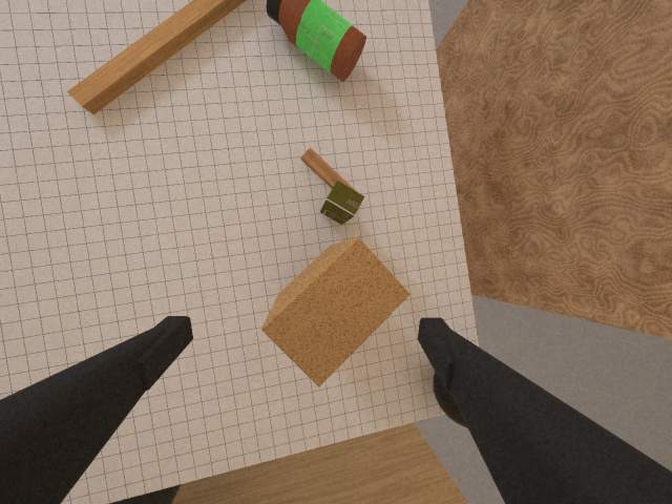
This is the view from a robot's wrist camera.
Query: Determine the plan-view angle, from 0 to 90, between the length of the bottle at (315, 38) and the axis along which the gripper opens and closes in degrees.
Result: 32
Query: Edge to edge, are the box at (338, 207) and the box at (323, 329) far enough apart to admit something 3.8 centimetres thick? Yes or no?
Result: no
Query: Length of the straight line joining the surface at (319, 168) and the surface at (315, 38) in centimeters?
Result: 11.8
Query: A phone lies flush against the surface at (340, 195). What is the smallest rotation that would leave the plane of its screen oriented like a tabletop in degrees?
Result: 0
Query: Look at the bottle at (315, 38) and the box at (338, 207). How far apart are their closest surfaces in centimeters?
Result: 11.9
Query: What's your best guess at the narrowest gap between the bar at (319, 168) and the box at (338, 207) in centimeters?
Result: 0.5
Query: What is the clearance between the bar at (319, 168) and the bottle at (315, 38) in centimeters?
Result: 7.7
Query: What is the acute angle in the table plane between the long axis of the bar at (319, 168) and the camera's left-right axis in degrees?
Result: 42
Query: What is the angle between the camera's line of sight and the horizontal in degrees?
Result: 81
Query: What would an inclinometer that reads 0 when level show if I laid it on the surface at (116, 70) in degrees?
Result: 0
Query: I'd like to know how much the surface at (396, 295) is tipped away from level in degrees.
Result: 0
